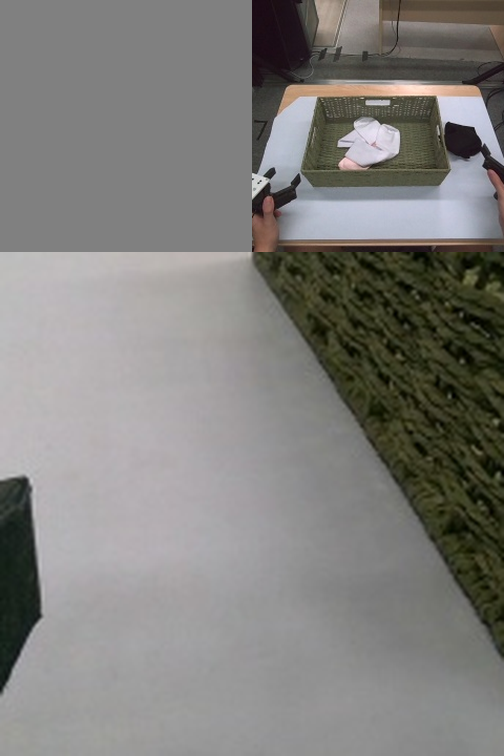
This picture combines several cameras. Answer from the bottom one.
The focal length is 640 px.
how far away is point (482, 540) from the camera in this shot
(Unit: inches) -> 6.9 inches
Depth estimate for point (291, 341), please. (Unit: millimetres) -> 293 millimetres
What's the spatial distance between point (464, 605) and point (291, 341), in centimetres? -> 15.5 centimetres
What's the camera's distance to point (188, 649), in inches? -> 6.6 inches
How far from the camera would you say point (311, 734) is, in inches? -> 6.0 inches
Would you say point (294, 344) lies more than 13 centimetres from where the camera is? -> Yes
